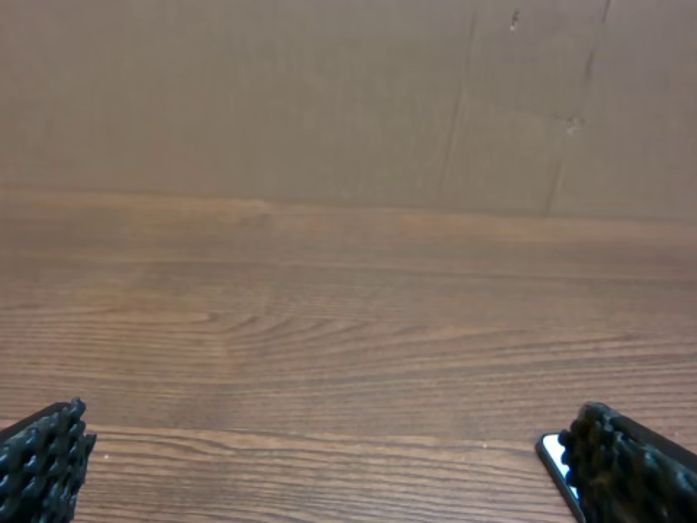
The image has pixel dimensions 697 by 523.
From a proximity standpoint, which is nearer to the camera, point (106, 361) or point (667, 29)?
point (106, 361)

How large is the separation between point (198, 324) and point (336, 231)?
221 mm

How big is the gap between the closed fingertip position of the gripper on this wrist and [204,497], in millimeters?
200

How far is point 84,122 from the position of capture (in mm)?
559

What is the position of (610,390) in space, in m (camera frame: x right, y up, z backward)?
(0.193, -0.095, -0.363)

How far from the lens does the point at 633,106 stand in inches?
23.56

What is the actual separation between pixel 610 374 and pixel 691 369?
71mm

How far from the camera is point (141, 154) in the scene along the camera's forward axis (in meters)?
0.582

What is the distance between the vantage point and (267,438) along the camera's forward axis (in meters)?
0.293

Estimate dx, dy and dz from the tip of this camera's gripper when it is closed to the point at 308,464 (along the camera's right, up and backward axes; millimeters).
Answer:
(-16, -87, -186)

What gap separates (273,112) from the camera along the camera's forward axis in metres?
0.570

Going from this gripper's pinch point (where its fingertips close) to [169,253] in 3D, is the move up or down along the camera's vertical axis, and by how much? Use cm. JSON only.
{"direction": "up", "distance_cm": 4.2}

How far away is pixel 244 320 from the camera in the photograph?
39.3cm

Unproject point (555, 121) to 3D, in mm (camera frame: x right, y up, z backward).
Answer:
(253, 173, -601)

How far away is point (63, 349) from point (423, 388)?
272mm

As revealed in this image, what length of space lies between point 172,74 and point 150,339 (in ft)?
1.113

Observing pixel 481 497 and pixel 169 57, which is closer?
pixel 481 497

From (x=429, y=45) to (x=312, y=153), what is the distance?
7.21 inches

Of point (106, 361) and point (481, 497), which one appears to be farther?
point (106, 361)

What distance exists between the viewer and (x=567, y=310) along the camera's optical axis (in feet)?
1.483

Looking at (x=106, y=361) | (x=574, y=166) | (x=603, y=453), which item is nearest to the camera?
(x=603, y=453)

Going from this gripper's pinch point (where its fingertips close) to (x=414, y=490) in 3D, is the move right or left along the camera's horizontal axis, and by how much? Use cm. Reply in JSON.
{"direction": "right", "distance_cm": 4.6}

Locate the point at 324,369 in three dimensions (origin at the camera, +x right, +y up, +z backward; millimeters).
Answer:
(-19, -81, -352)

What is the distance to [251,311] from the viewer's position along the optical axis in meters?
0.406

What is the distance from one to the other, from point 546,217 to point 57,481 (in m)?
0.654

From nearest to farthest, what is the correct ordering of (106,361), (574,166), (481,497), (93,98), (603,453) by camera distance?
(603,453), (481,497), (106,361), (93,98), (574,166)

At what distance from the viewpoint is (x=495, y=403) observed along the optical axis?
340 millimetres
